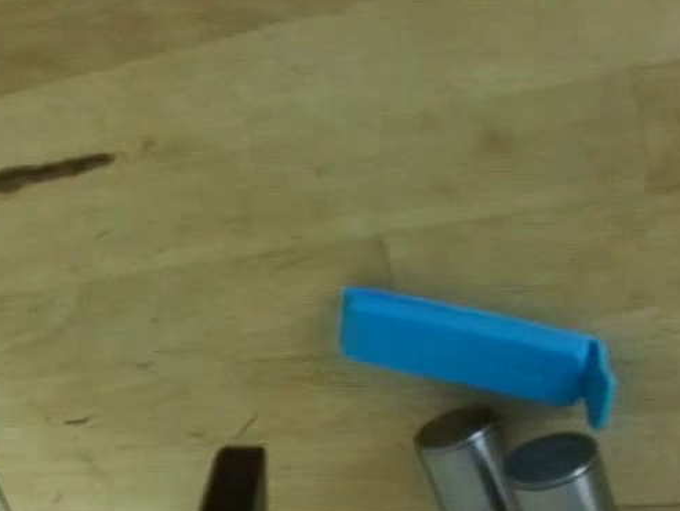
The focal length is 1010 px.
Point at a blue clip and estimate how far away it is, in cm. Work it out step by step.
Position in the image: (497, 354)
Edge pixels: (343, 309), (615, 389)
Span in the image = √((615 − 343)² + (389 − 309)²) = 284 px
Real span ≈ 5.9 cm
Depth = focal length × real span / span in the image = 1010 × 5.9 / 284 = 21.0 cm
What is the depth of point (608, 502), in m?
0.190
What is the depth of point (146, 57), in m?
0.217
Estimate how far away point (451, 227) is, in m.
0.210
